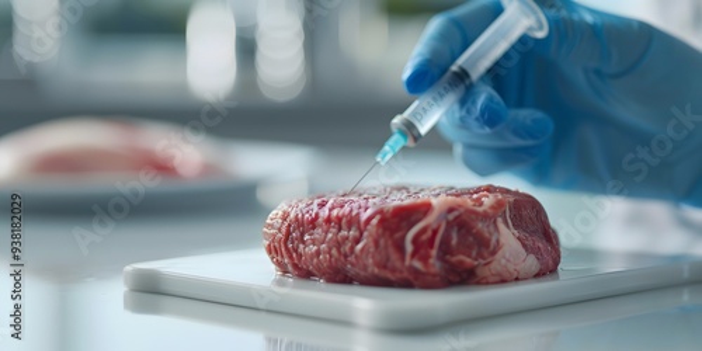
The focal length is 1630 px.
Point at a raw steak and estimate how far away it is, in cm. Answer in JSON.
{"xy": [414, 236], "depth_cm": 55.7}
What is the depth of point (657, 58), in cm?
77.3
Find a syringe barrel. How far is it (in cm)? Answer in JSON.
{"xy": [431, 106], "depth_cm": 68.1}
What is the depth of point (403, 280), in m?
0.561
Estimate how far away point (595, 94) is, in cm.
79.8
